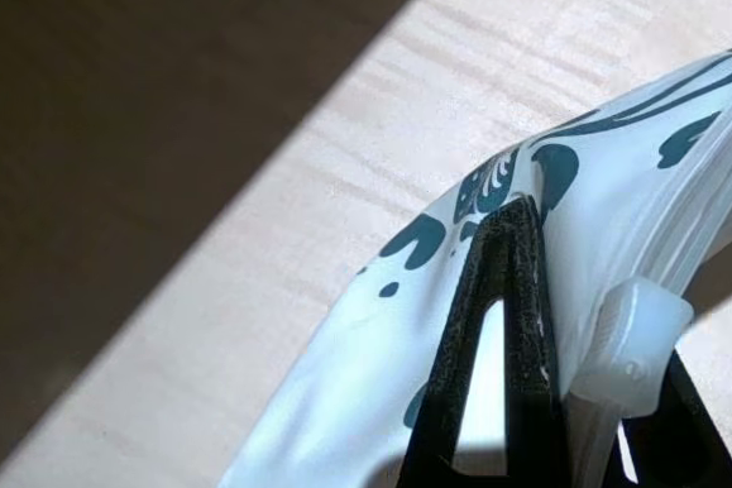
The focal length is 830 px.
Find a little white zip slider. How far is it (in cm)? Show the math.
Pixel: (627, 354)
Edge pixels: (605, 412), (657, 286)
Span in the image = √((657 - 605)² + (412 - 286)²) = 136 px
True span ≈ 1.4 cm
Depth = focal length × true span / span in the image = 830 × 1.4 / 136 = 8.5 cm
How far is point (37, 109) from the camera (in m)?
0.295
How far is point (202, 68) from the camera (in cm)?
30.0
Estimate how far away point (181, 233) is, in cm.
27.6
